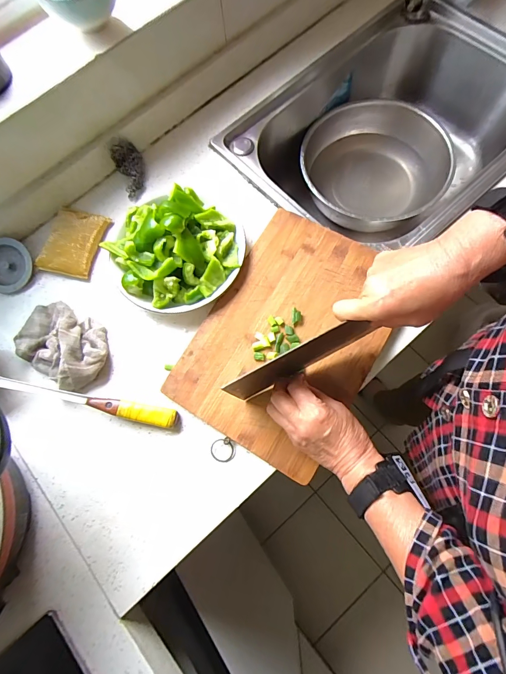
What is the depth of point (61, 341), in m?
0.467
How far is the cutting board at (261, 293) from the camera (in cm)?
46.5
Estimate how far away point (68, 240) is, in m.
0.535
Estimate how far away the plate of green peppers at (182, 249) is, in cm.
48.1
